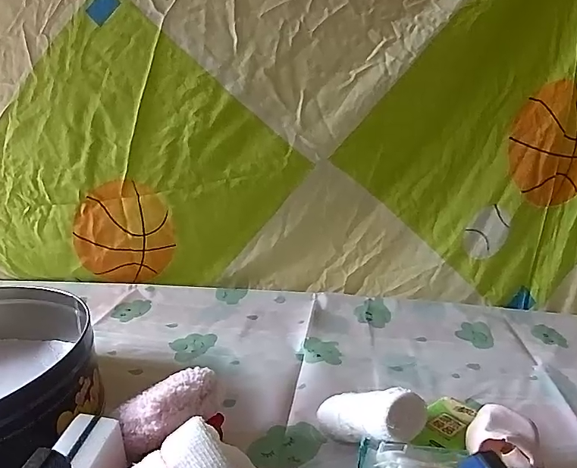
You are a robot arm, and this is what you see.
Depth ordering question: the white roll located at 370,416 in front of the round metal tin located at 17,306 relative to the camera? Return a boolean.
True
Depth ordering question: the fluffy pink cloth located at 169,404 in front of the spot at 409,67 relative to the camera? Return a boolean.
True
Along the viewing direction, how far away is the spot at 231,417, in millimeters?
321 mm.
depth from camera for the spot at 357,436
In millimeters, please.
263 mm.
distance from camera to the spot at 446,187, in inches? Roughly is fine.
21 in.
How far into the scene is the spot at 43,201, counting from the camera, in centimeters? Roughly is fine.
56 cm.
